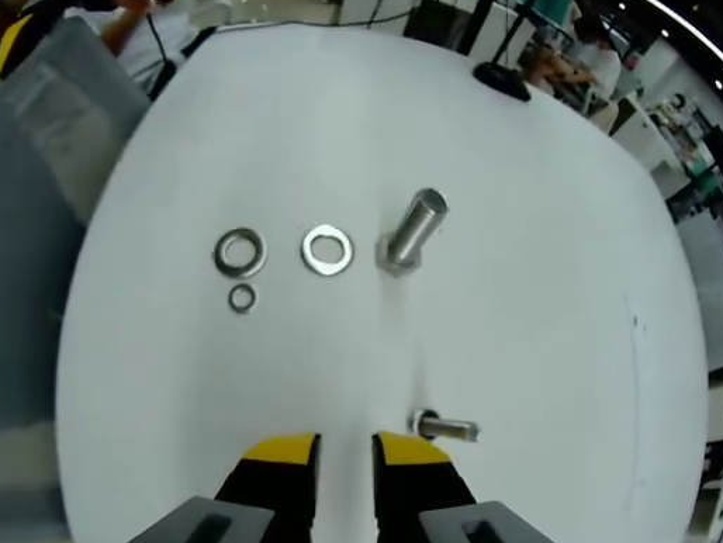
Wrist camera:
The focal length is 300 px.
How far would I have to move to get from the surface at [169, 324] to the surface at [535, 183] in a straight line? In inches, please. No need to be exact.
About 14 in apart.
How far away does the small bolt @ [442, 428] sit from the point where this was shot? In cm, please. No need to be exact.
It's roughly 13 cm from the lens.
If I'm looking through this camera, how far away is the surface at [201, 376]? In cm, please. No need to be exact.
Its depth is about 15 cm.
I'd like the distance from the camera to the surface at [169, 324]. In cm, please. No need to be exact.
Its depth is about 15 cm.
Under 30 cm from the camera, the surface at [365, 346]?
yep
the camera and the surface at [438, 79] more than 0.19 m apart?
yep
